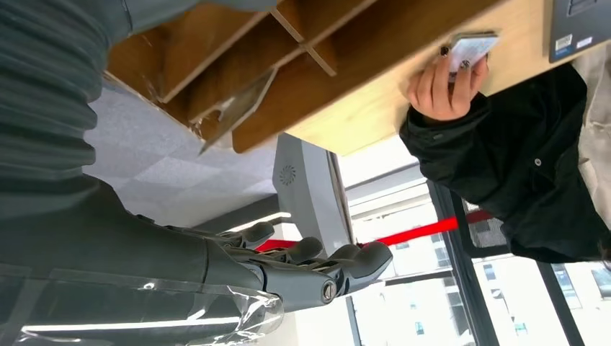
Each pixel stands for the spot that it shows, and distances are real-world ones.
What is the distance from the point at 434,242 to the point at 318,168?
2.543 m

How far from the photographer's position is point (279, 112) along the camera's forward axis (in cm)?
20.3

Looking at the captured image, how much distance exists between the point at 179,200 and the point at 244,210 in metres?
0.789

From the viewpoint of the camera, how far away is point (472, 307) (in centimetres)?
293.1

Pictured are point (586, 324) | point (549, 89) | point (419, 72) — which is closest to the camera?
point (419, 72)

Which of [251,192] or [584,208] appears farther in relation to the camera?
[251,192]

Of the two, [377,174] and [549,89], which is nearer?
[549,89]

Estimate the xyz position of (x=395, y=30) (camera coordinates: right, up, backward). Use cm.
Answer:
(4.7, 7.5, -15.8)

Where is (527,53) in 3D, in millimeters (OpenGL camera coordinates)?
(303, 167, -417)

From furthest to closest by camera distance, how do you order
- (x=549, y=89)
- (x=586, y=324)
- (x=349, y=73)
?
(x=586, y=324)
(x=549, y=89)
(x=349, y=73)

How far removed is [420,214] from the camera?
377.9 centimetres

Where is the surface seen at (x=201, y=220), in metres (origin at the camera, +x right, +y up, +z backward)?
(-1.208, -0.506, -3.621)

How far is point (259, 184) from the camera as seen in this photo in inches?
113.49

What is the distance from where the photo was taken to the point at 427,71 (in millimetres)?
400

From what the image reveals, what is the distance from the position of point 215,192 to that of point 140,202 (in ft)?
2.128

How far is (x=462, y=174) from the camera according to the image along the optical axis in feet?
2.037

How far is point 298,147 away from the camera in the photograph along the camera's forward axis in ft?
4.496

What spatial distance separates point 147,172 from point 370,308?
2882 mm

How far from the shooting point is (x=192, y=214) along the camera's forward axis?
3338mm

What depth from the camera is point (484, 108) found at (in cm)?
45.4

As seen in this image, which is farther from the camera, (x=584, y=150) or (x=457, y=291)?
(x=457, y=291)

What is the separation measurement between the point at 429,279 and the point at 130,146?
3089 mm

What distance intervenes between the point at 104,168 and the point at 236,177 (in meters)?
0.950
